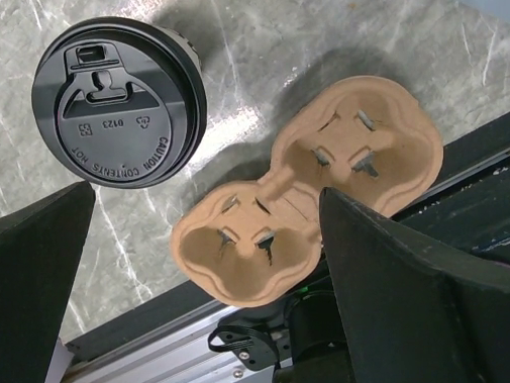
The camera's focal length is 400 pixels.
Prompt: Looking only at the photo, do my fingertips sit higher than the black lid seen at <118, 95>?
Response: No.

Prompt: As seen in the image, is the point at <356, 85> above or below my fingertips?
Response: The point at <356, 85> appears above the fingertips in the image.

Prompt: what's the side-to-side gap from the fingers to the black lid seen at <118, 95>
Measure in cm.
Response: Laterally, the black lid seen at <118, 95> lies away from the gripper tips by 4.4 centimetres left.

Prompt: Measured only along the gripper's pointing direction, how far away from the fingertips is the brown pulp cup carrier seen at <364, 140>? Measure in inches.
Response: For the fingertips to be even with the brown pulp cup carrier seen at <364, 140>, the arm must advance 4.8 inches.

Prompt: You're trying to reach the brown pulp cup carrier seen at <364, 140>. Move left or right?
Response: To grasp the brown pulp cup carrier seen at <364, 140>, the jaws have to slide right.

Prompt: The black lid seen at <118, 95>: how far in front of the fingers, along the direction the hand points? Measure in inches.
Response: The fingertips would draw even with the black lid seen at <118, 95> after a forward move of 2.3 inches.

